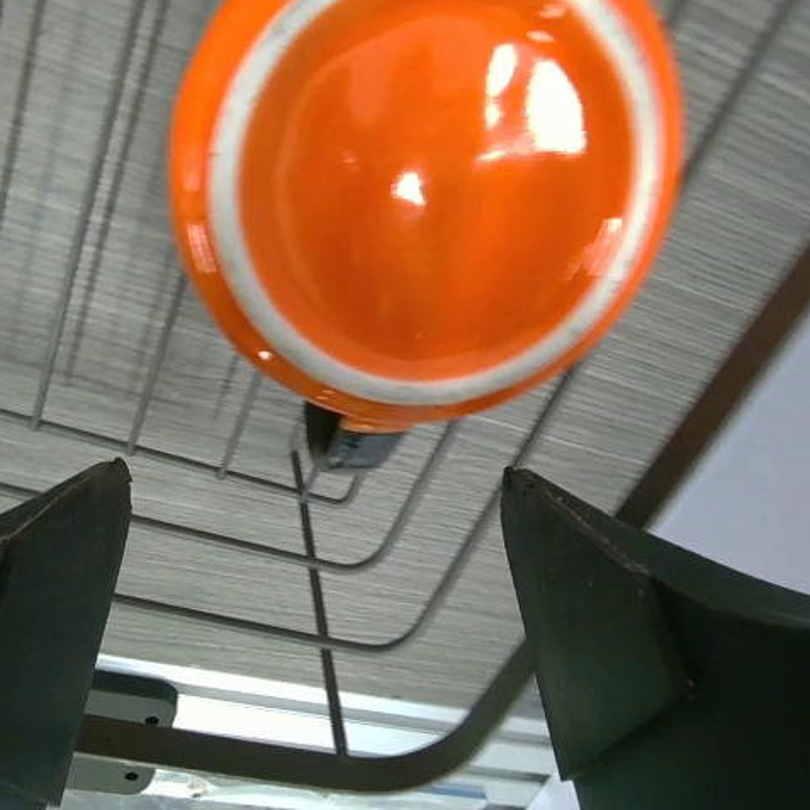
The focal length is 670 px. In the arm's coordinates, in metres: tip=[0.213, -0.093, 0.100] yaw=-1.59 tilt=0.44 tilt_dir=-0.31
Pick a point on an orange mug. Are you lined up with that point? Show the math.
Orange mug: pixel (427, 182)
Spot straight below the gripper: (282, 343)
Offset right in the image ≈ 0.016 m
Offset up in the image ≈ 0.066 m
Image right, in the arm's axes = (cos(yaw), sin(yaw)) = (cos(-1.59), sin(-1.59)) = (-0.019, -1.000)
Image up, in the arm's axes = (-sin(yaw), cos(yaw)) = (1.000, -0.019)
Move = offset right * image right + offset up * image up = 0.016 * (-0.019, -1.000) + 0.066 * (1.000, -0.019) = (0.066, -0.017) m
Goal = tip + move = (0.213, -0.093) + (0.066, -0.017) = (0.279, -0.110) m
Length of the move = sqrt(0.066^2 + (-0.017)^2) = 0.068 m
Lined up (within 0.02 m)? 0.068 >= 0.02, so no
